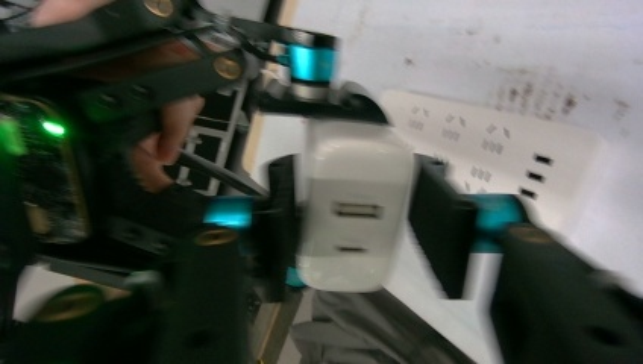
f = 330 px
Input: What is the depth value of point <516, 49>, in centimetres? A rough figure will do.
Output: I'd say 30 cm.
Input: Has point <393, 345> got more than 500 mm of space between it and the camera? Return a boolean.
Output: false
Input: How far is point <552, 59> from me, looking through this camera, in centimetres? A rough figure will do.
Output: Approximately 28 cm.
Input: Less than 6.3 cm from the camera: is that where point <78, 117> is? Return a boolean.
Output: false
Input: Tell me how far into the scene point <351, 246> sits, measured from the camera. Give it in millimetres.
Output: It's roughly 103 mm from the lens.
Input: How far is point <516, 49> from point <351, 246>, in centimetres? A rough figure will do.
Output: It's about 30 cm.
